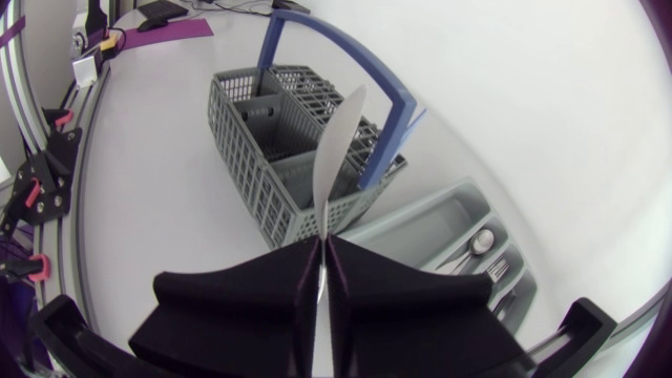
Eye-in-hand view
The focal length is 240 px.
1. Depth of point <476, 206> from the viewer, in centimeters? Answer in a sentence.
In this image, the depth of point <476, 206> is roughly 39.3 centimeters.
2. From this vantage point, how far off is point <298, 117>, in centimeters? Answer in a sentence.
Along the camera's viewing axis, point <298, 117> is 26.6 centimeters out.
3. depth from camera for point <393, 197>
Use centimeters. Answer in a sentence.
Seen from the camera, point <393, 197> lies at a depth of 38.8 centimeters.
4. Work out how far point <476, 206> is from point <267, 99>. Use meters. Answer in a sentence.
In the real scene, point <476, 206> and point <267, 99> are separated by 0.407 meters, point to point.
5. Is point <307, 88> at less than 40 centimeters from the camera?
yes
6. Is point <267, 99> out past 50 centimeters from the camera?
no
